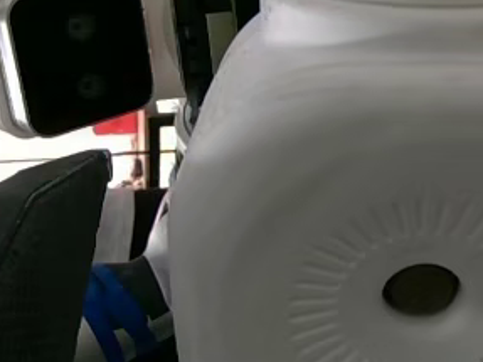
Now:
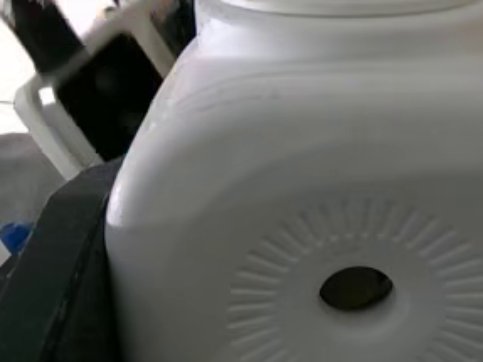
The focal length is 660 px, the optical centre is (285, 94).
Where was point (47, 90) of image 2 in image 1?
moved
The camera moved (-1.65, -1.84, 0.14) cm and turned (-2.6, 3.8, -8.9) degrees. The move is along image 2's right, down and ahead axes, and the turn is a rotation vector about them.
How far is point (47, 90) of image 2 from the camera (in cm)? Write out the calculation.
Match in image 1: it moved, so can't triangulate
Depth ≈ 21.2 cm
